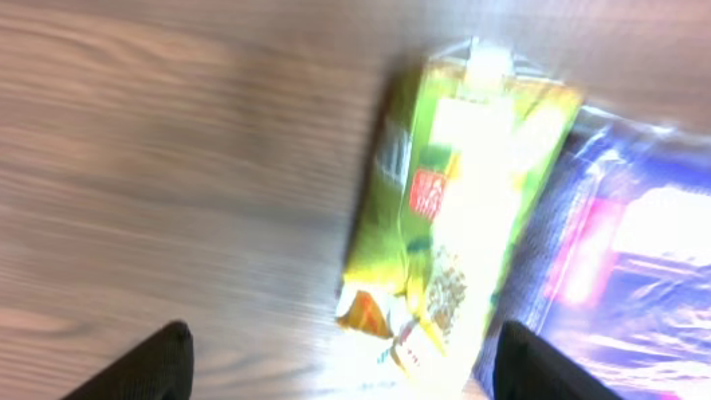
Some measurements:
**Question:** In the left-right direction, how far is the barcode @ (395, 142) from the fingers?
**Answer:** right 2.3 centimeters

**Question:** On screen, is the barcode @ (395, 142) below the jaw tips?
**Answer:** no

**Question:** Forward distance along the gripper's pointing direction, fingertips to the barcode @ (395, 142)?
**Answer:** about 8.1 centimeters

